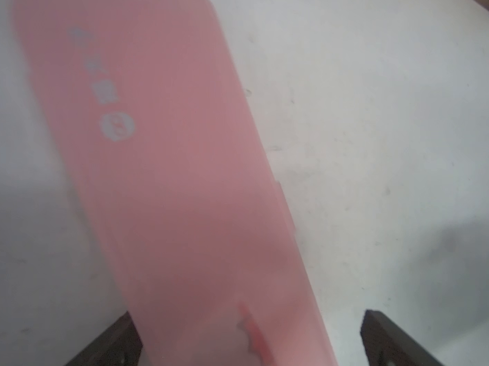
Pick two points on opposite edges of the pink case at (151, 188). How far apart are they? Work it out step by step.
True span ≈ 8.4 cm
Opposite edges: (86, 213), (262, 148)
Span in pixels = √((262 - 86)² + (213 - 148)²) = 188 px
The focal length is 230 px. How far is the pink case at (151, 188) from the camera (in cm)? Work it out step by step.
Depth = focal length · true span / span in pixels = 230 · 8.4 / 188 = 10.3 cm
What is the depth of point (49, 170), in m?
0.086
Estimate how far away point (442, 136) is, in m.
0.205
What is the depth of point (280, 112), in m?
0.133
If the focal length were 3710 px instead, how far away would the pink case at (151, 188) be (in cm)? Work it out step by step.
Depth = focal length · true span / span in pixels = 3710 · 8.4 / 188 = 165.8 cm
